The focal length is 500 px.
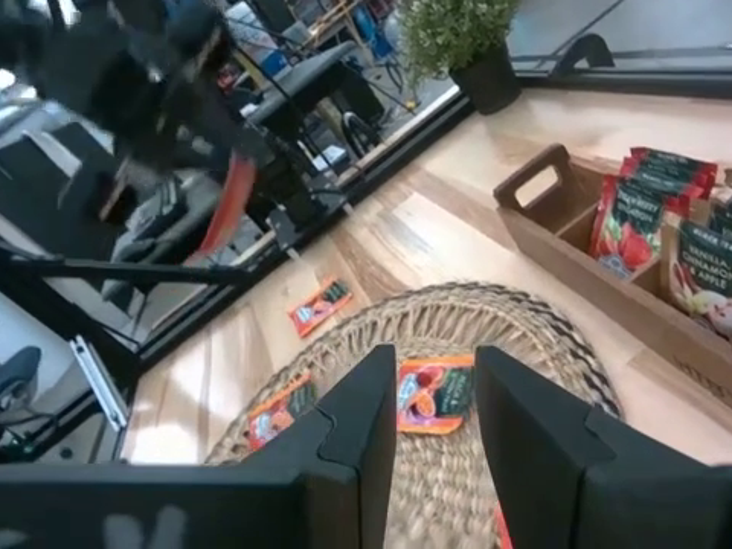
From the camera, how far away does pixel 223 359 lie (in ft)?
2.084

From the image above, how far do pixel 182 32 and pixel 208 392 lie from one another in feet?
1.292

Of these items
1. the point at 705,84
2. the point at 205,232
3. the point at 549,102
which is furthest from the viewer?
the point at 205,232

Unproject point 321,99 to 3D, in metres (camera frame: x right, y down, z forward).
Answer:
(-0.098, -0.387, 1.105)

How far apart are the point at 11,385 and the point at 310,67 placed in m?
2.525

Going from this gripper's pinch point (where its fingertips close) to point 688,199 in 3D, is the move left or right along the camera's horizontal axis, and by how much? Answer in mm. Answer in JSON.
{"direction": "right", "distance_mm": 161}

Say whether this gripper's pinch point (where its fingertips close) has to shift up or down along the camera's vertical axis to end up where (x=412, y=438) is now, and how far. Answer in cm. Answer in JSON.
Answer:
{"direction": "down", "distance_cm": 9.6}

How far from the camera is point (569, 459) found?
0.061 m

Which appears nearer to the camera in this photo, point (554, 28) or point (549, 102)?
point (549, 102)

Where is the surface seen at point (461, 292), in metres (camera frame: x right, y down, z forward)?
(0.085, 0.016, 0.437)

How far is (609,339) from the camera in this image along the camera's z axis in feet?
1.024

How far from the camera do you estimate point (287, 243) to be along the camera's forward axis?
0.737 meters

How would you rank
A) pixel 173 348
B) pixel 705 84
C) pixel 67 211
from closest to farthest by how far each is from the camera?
pixel 67 211 < pixel 705 84 < pixel 173 348

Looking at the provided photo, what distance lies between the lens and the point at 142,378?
0.748 metres

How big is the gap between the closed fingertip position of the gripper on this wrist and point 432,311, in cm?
33.6

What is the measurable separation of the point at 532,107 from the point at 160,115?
0.469m

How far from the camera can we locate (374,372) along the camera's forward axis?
0.297ft

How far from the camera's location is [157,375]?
72.1 cm

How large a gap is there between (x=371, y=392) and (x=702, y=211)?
246 millimetres

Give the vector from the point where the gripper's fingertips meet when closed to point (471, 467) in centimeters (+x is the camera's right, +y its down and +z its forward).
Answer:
(5.0, 9.9, 19.2)

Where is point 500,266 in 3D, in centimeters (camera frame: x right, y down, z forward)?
(12.0, -0.7, 43.6)

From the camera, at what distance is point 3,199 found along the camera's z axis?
11.209ft

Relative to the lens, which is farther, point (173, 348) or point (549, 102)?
point (173, 348)

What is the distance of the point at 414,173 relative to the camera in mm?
713

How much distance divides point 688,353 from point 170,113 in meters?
0.365

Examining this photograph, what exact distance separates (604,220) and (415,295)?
7.70 inches

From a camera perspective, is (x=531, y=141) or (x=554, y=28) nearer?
(x=531, y=141)
